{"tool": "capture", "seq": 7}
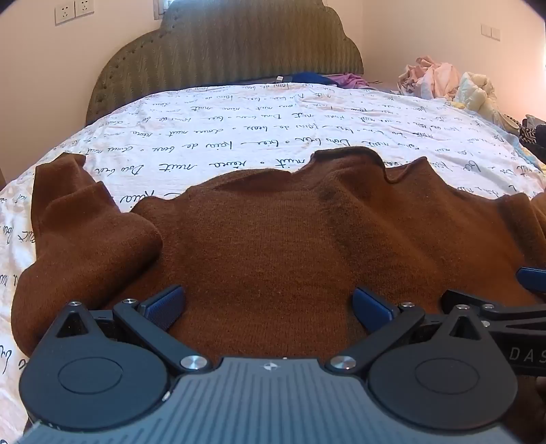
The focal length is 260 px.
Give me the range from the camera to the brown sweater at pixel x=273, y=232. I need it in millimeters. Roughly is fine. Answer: Around 179 millimeters.
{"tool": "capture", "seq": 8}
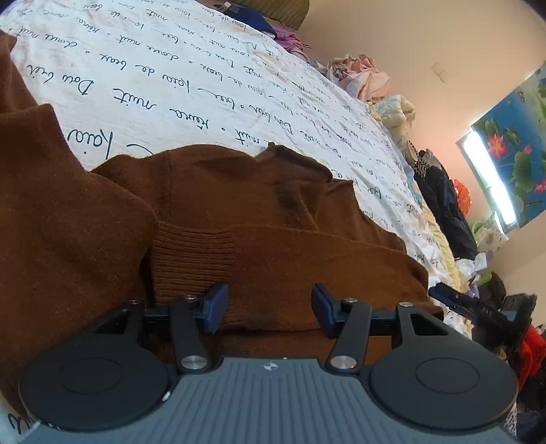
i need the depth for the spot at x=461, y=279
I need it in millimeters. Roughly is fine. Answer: Around 649 millimeters.
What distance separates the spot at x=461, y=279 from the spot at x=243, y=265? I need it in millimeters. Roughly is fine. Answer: Around 824 millimeters.
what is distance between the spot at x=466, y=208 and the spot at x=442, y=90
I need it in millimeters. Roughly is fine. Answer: Around 1140 millimeters.
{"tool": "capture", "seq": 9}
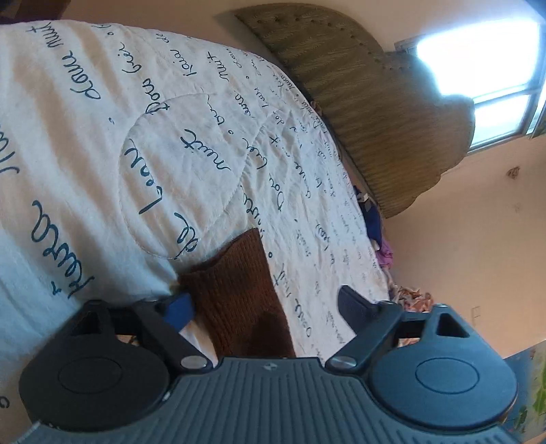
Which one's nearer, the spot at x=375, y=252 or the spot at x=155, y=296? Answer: The spot at x=155, y=296.
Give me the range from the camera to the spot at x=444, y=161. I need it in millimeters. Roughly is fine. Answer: Around 1336 millimeters.
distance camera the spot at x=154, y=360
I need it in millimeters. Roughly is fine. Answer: Around 55 millimeters.
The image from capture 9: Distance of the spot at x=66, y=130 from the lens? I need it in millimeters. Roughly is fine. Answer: Around 83 millimeters.
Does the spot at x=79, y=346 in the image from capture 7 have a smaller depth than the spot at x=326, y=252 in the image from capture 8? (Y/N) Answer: Y.
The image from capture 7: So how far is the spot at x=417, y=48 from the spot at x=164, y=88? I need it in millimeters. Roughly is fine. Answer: Around 2003 millimeters.
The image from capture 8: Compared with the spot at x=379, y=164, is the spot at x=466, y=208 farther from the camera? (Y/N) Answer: Y.
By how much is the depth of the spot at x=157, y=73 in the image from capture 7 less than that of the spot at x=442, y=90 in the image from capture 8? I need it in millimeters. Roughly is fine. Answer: 704 millimeters.
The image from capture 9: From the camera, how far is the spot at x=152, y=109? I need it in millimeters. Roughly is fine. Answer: Around 144 millimeters.
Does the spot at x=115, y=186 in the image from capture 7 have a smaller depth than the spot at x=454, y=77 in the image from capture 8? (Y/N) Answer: Y.
